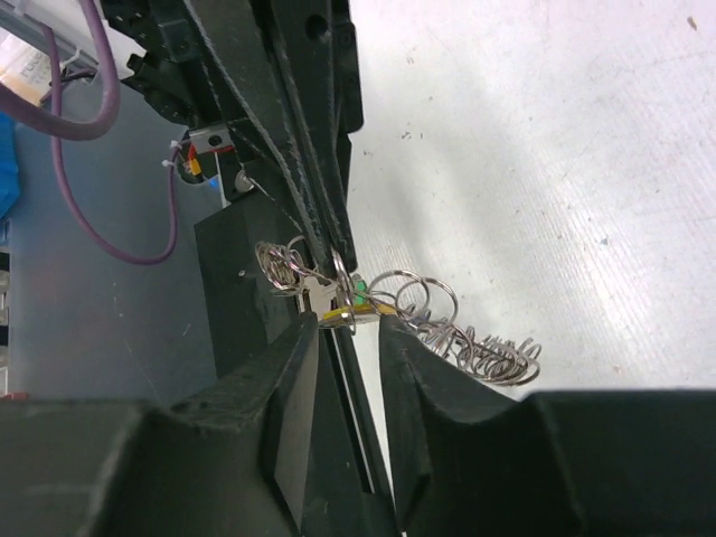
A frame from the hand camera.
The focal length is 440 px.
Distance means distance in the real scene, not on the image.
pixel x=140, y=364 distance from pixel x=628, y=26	58.7 cm
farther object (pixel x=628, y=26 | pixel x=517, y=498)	pixel x=628, y=26
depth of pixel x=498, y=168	37.9 cm
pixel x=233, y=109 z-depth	17.6 cm
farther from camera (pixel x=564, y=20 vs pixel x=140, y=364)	pixel x=140, y=364
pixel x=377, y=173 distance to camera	43.0 cm
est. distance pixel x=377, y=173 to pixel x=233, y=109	26.5 cm
